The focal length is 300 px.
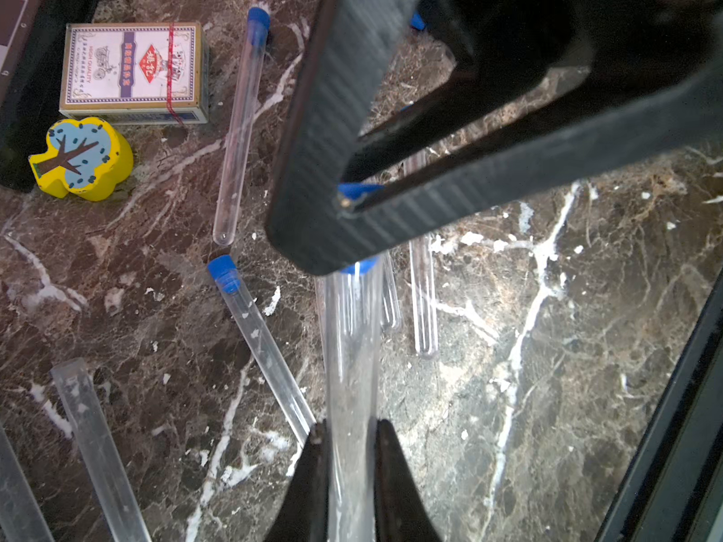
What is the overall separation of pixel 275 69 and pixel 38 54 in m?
0.149

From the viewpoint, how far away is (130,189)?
0.199 meters

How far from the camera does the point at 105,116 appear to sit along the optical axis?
0.632ft

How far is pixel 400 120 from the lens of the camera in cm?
8.7

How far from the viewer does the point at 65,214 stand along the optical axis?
0.193m

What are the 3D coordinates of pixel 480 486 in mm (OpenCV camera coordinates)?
(74, 127, 200)

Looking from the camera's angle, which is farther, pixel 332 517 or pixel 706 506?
pixel 706 506

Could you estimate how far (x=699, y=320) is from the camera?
22.8cm

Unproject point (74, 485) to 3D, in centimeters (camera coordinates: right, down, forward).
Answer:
(-17.2, 12.1, 17.6)

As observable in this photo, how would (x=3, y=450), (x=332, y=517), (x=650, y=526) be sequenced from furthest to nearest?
(x=650, y=526)
(x=3, y=450)
(x=332, y=517)

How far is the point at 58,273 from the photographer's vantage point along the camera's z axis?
0.617 feet

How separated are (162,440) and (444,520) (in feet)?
0.591

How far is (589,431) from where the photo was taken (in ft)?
0.690

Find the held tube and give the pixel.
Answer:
(350, 357)

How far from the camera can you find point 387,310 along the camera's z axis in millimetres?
205

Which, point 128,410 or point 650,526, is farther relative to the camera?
point 650,526

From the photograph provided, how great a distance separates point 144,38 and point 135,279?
15.2 cm

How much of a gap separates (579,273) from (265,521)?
25.6 centimetres
